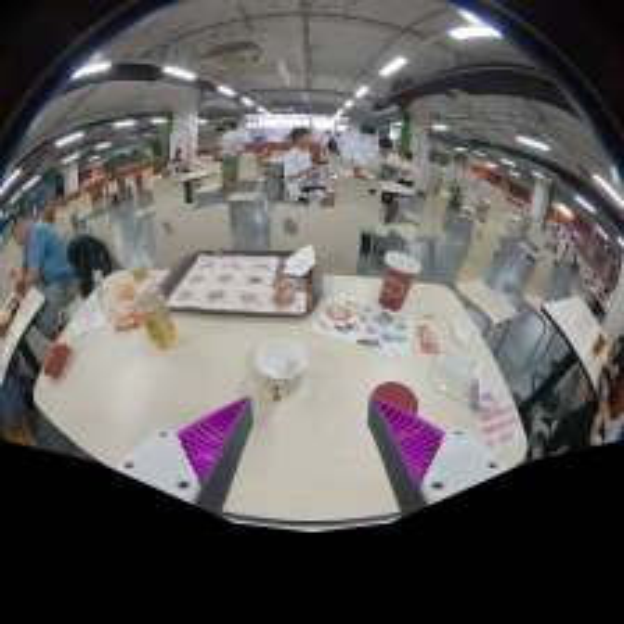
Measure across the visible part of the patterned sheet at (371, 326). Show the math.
True size: about 20.9 cm
Edge pixels: (323, 311), (410, 339)
Size in the image = sqrt((410 - 323)^2 + (339 - 311)^2) = 91 px
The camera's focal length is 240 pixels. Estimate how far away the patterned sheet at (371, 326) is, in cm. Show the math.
Depth = focal length * true size / size in the image = 240 * 20.9 / 91 = 55.1 cm
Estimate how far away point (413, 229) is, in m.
2.003
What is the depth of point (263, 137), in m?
5.681
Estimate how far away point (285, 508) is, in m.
0.237
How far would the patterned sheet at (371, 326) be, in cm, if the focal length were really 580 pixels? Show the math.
Depth = focal length * true size / size in the image = 580 * 20.9 / 91 = 133.2 cm
